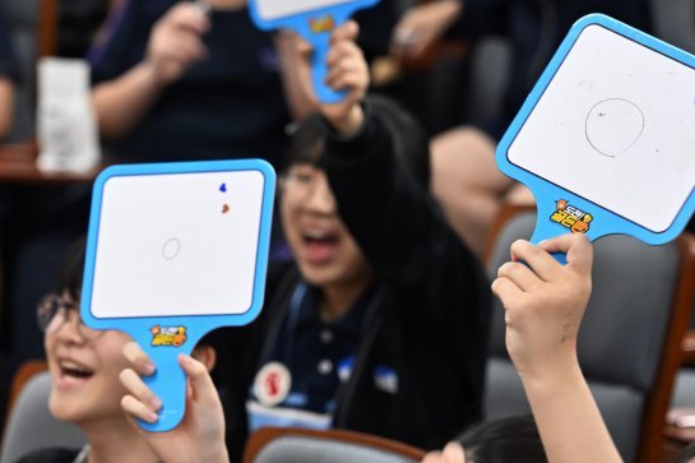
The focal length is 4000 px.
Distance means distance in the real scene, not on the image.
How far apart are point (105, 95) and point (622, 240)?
9.02 feet

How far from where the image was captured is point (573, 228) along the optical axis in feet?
10.1

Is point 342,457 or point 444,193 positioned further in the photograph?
point 444,193

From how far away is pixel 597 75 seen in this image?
3.12 meters

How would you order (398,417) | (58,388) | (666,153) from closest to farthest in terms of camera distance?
(666,153)
(58,388)
(398,417)

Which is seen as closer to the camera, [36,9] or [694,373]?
[694,373]

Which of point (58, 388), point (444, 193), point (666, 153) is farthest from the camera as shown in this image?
point (444, 193)

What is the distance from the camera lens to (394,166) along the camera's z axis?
504 centimetres

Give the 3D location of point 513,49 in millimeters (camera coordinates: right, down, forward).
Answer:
(345, -380, 8356)

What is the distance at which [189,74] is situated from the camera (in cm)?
794

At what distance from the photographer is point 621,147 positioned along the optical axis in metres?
3.06

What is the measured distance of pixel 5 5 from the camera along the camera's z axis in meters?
8.53

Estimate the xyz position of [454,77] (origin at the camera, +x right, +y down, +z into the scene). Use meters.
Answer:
(0.24, -0.34, 8.88)

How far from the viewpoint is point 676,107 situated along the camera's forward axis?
3047mm

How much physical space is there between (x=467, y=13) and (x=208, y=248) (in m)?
5.50

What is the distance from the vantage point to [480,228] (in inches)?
303

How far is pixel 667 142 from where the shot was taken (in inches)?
119

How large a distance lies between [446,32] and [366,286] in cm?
366

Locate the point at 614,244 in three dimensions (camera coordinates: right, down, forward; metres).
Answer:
(0.35, 0.02, 5.31)

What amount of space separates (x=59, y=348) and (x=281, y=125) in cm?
372

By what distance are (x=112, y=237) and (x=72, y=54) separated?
19.1ft

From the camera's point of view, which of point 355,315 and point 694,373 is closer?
point 355,315

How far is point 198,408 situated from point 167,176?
0.26 m
